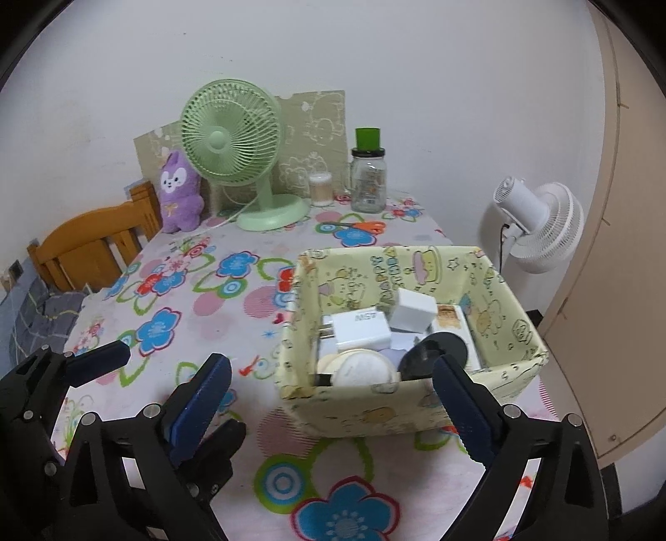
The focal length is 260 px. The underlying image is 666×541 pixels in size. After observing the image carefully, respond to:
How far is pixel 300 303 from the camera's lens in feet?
0.695

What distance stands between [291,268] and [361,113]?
0.435m

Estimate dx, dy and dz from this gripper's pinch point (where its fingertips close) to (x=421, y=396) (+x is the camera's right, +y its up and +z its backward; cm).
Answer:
(5.2, -2.9, -0.4)

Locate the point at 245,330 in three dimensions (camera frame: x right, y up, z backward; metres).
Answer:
(-0.108, -0.057, -0.309)

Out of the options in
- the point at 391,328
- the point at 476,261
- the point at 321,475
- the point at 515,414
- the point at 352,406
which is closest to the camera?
the point at 515,414

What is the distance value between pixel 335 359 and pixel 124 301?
0.422 meters

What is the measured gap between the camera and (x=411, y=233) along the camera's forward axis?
1.537 ft

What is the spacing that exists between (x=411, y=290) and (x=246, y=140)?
351mm

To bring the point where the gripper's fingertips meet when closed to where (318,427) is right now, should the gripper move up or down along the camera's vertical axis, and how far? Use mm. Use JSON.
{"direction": "down", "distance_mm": 65}

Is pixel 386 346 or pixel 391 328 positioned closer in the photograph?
pixel 386 346

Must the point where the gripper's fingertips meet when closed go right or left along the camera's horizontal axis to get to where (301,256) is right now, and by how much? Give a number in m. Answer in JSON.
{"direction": "left", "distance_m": 0.029}

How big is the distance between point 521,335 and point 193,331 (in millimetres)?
374

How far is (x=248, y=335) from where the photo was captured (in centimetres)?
30.3

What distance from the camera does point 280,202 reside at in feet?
1.897

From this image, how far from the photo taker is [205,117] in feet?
1.106

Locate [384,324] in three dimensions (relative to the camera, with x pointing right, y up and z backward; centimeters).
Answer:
(5.4, -4.0, -25.5)

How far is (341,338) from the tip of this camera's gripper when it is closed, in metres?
0.121

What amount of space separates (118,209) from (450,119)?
1.000 meters

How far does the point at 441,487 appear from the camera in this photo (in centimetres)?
15.0

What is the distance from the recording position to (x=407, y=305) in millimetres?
248

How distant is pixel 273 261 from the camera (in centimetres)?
42.5

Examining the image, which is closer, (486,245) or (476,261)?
(476,261)

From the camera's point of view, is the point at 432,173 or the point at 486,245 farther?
the point at 486,245

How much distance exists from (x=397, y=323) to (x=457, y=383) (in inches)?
7.06

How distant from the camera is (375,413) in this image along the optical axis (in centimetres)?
13.9

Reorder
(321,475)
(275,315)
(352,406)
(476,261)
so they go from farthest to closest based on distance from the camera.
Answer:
(275,315) > (476,261) > (321,475) > (352,406)

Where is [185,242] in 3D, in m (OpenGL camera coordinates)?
(-0.335, 0.097, -0.520)
